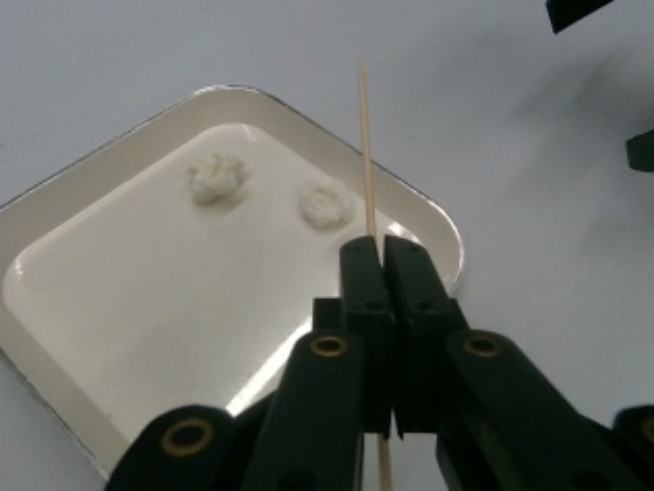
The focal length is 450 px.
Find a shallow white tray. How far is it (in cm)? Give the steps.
Pixel: (137, 293)
Opposite edges: (17, 371), (361, 164)
Size in the image = sqrt((361 - 17)**2 + (371 - 164)**2) = 401 px
Actual size ~ 15.1 cm
Distance from the camera = focal length * actual size / size in the image = 450 * 15.1 / 401 = 16.9 cm
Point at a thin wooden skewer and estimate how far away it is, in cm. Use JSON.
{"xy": [361, 71], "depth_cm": 26.1}
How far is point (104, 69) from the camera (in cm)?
24.6
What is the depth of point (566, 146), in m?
0.25
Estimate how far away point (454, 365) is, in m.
0.07
